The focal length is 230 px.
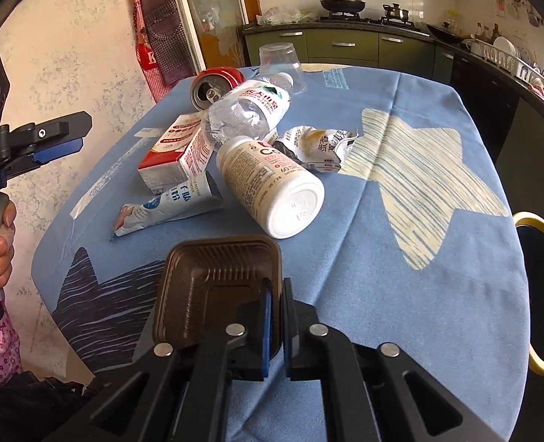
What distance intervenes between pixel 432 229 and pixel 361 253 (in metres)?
0.063

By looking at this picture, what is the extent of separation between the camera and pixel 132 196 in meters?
0.220

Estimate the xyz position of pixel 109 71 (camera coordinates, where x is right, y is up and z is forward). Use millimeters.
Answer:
(-708, 660, 634)

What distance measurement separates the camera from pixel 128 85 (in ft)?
2.500

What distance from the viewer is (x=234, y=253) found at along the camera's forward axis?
12.7 cm

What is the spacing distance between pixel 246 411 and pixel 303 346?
64 millimetres

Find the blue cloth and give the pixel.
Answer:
(370, 283)

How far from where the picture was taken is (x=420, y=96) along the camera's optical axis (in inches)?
10.58

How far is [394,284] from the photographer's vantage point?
0.394 ft

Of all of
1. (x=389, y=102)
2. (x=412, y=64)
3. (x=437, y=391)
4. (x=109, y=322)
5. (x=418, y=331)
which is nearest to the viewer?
(x=437, y=391)

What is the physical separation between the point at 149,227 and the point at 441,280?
23.4 centimetres

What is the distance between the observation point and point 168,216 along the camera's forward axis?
0.169 meters

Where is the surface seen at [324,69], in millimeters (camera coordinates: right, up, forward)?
(94, 278, 341)

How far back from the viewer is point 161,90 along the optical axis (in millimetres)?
931

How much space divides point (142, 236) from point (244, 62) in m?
1.528

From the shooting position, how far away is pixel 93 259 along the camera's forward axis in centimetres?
17.3

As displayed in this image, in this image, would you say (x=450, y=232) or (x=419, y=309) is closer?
(x=419, y=309)
